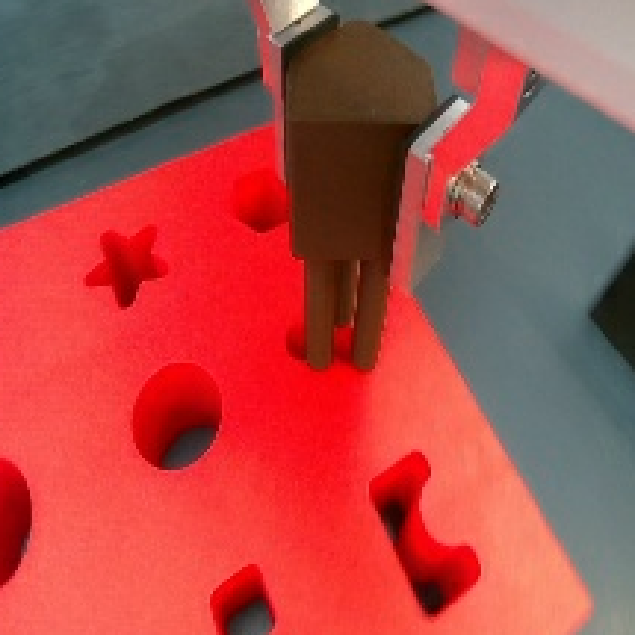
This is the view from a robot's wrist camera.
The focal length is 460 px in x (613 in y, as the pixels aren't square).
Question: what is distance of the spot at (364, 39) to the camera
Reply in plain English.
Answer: The spot at (364, 39) lies at roughly 13.0 centimetres from the camera.

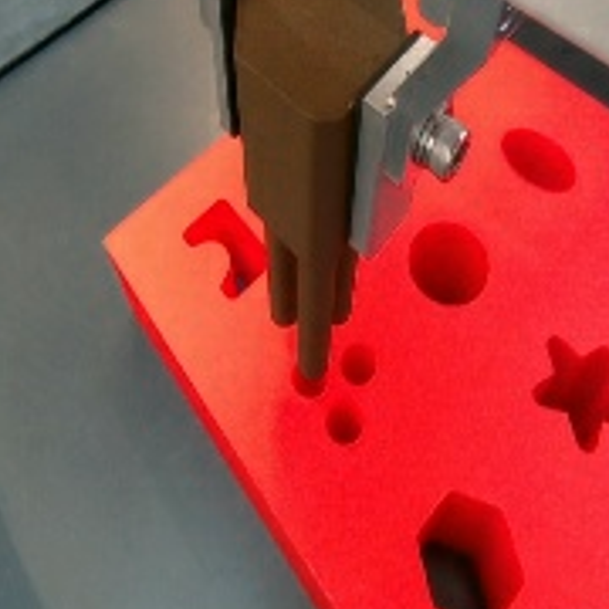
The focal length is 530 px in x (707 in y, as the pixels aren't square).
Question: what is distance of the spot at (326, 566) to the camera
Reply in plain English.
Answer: The spot at (326, 566) lies at roughly 18.8 centimetres from the camera.

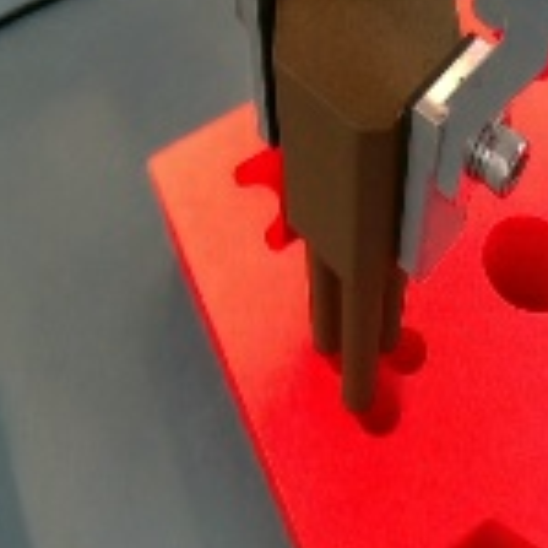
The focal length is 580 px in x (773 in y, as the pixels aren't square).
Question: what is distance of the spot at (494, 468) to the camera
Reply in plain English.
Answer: The spot at (494, 468) lies at roughly 17.3 centimetres from the camera.

